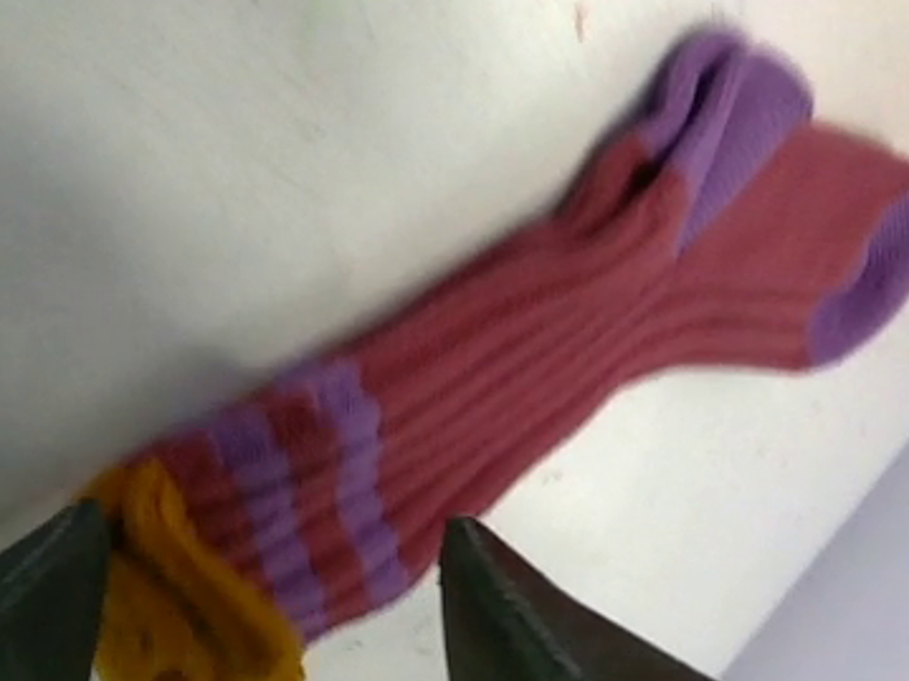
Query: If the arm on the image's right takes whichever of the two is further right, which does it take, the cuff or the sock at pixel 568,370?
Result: The sock
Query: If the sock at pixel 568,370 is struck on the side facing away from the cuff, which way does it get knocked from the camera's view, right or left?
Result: Left
